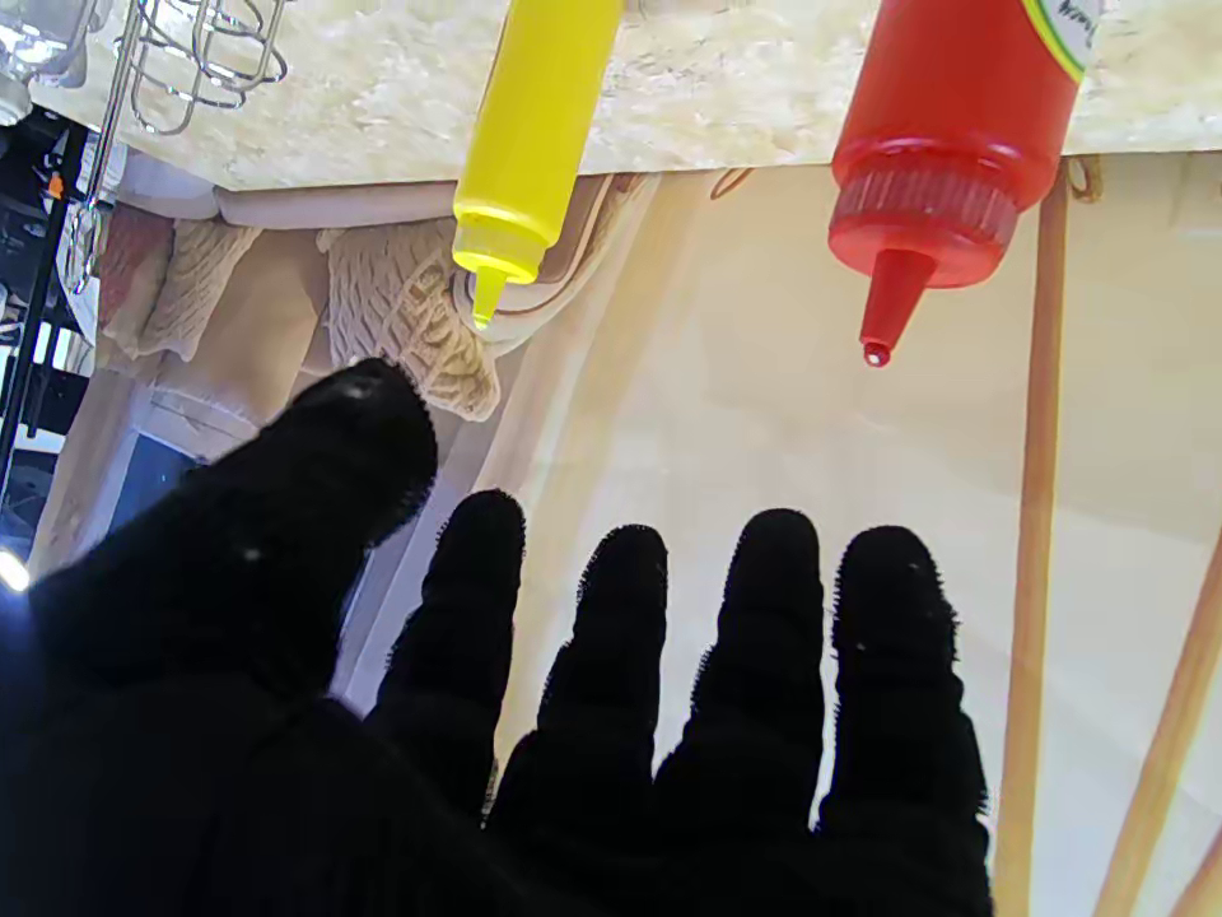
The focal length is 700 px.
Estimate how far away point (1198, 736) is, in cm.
28.0
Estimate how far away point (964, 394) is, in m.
0.357
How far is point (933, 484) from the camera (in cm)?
35.5
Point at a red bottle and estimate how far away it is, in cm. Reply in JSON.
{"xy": [946, 140], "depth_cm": 14.6}
